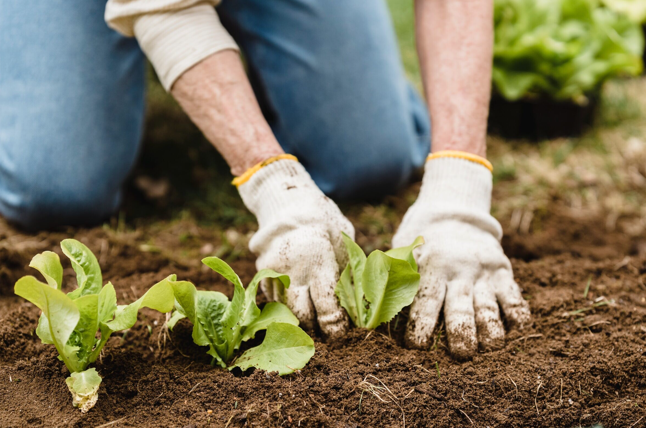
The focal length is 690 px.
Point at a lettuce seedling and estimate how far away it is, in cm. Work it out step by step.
Pixel: (83, 314)
Edge pixels: (67, 239), (96, 402)
Size in the image = √((96 − 67)² + (402 − 239)²) = 166 px
True size ≈ 14.6 cm
Distance = focal length × true size / size in the image = 690 × 14.6 / 166 = 60.7 cm
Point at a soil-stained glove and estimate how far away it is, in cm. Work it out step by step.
Pixel: (458, 257)
Edge pixels: (447, 150), (470, 354)
Size in the image = √((470 − 447)² + (354 − 150)²) = 205 px
True size ≈ 21.4 cm
Distance = focal length × true size / size in the image = 690 × 21.4 / 205 = 72.0 cm
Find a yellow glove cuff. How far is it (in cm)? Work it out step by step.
Pixel: (258, 168)
Edge pixels: (231, 182), (292, 154)
Size in the image = √((292 − 231)² + (182 − 154)²) = 67 px
True size ≈ 7.5 cm
Distance = focal length × true size / size in the image = 690 × 7.5 / 67 = 77.2 cm
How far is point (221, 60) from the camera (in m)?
0.77
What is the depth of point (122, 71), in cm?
98.2
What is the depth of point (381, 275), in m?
0.67
